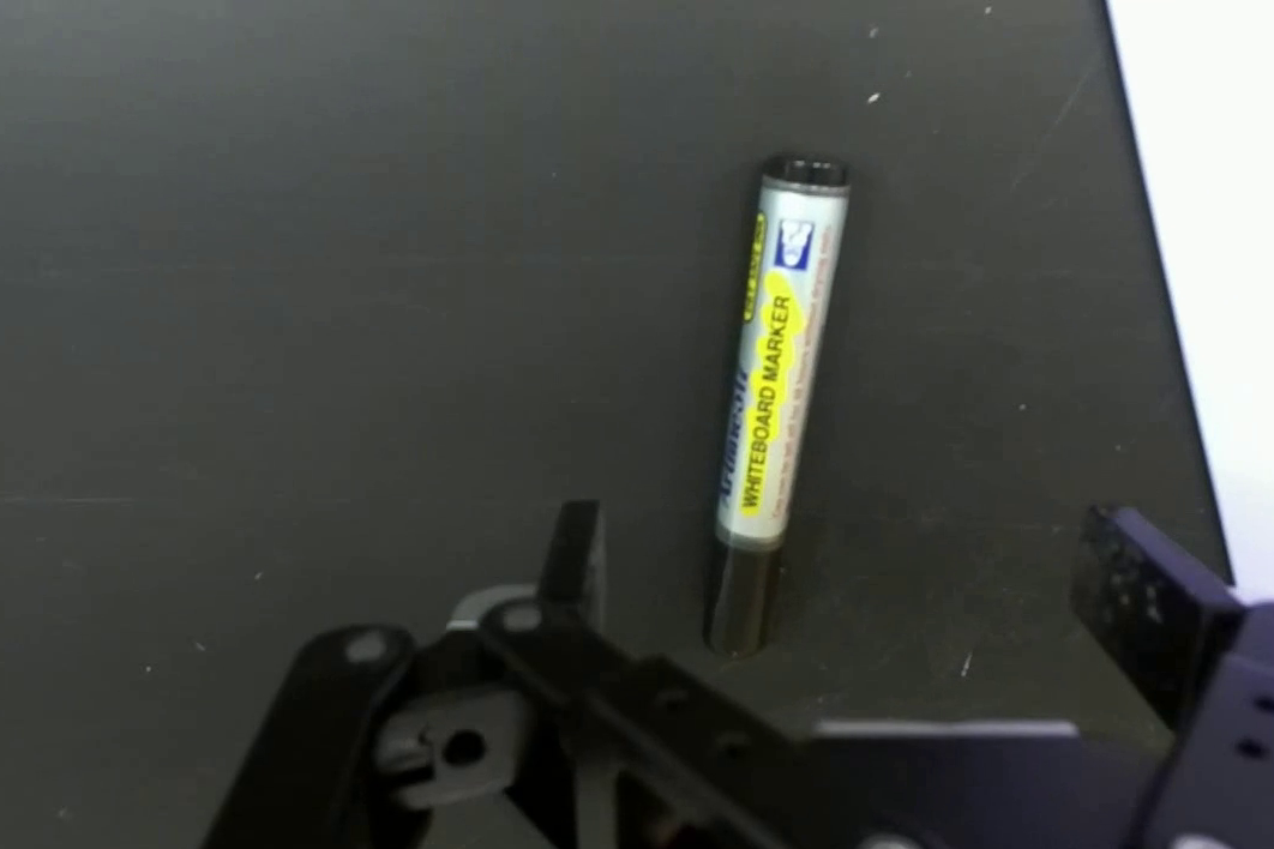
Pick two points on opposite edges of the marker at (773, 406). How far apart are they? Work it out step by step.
Real size: about 1.7 cm
Edges: (732, 399), (807, 412)
Size in pixels = sqrt((807 - 732)^2 + (412 - 399)^2) = 76 px
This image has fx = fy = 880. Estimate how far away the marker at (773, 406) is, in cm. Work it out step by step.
Depth = focal length * real size / size in pixels = 880 * 1.7 / 76 = 19.7 cm
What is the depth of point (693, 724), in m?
0.09
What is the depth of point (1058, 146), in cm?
19.7
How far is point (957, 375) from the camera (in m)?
0.22
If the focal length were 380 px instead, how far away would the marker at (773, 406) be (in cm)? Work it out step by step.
Depth = focal length * real size / size in pixels = 380 * 1.7 / 76 = 8.5 cm
